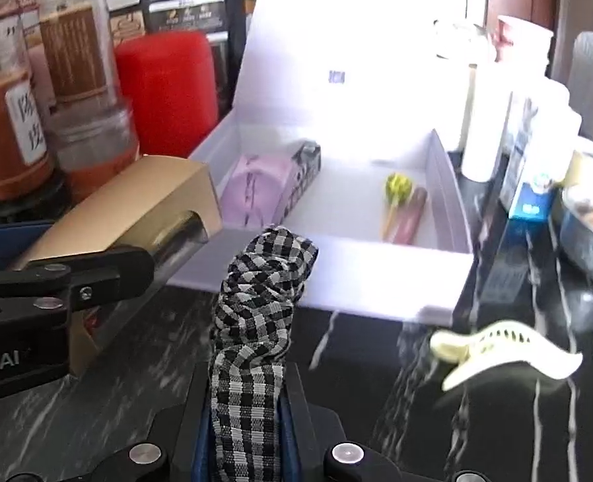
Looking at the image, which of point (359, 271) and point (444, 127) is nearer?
point (359, 271)

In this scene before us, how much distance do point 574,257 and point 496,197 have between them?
0.395 feet

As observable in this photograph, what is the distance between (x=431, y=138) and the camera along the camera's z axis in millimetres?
408

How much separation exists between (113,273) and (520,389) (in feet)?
0.803

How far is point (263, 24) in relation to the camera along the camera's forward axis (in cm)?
45.4

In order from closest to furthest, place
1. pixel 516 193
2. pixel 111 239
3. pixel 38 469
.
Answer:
pixel 111 239 → pixel 38 469 → pixel 516 193

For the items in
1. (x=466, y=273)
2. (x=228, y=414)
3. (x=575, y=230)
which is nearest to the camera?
(x=228, y=414)

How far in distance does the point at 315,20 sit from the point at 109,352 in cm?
42.8

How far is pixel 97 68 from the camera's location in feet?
0.903

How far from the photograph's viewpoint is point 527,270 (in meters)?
0.314

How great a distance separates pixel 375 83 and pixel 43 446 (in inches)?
17.41

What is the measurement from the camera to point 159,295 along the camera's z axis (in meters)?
0.285

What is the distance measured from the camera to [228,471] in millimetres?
89

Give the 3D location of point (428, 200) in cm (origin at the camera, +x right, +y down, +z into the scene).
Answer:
(13.0, -4.1, 38.5)

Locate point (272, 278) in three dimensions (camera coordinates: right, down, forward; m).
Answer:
(-0.007, 0.011, 0.120)

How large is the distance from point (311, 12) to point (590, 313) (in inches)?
17.39

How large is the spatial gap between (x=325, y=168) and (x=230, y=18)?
211mm

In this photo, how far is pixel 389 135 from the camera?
16.54 inches

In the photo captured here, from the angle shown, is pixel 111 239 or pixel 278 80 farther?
pixel 278 80

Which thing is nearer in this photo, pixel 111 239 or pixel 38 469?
pixel 111 239

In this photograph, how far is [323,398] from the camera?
22.2cm

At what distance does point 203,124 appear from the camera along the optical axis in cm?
37.5

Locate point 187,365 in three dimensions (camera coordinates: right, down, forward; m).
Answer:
(-0.067, 0.077, 0.238)
